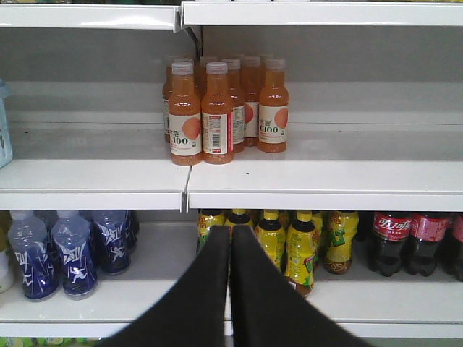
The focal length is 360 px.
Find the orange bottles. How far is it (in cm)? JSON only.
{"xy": [218, 108], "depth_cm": 69.2}
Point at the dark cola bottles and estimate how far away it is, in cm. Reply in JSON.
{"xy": [422, 249], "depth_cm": 83.3}
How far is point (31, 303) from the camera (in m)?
0.781
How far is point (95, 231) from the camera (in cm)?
81.7
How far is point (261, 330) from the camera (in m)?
0.062
